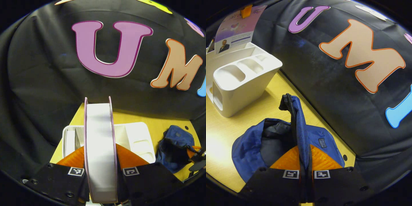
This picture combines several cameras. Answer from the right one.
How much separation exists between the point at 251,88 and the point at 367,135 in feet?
2.023

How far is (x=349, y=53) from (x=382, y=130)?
48.4 cm

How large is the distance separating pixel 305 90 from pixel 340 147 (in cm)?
46.4

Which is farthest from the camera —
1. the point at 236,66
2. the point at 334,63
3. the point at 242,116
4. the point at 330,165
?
the point at 334,63

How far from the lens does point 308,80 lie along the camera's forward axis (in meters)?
0.490

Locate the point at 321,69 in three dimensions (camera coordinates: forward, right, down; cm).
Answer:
(41.6, 6.4, -18.8)

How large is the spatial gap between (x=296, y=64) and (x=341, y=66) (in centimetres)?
25.4

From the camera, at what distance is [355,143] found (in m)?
0.498

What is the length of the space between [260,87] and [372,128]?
58.4 cm

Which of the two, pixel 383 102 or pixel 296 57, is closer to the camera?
pixel 383 102

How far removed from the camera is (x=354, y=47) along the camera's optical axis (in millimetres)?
283

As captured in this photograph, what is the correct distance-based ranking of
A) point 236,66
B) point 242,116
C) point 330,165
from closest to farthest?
point 330,165 → point 236,66 → point 242,116

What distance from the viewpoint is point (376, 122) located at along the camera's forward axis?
0.379 metres

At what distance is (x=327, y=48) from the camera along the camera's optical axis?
0.346 m

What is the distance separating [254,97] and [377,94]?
1.721ft

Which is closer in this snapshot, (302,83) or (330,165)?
(330,165)

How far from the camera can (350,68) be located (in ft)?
1.122

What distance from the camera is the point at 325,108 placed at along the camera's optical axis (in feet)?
1.702

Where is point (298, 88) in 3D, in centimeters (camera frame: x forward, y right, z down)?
(56.2, -6.7, -10.7)

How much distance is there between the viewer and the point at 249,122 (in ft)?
0.888

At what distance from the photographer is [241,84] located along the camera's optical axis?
0.165 metres

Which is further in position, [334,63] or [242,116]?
[334,63]

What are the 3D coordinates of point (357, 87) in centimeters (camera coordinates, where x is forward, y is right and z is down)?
(36.8, 21.8, -8.1)
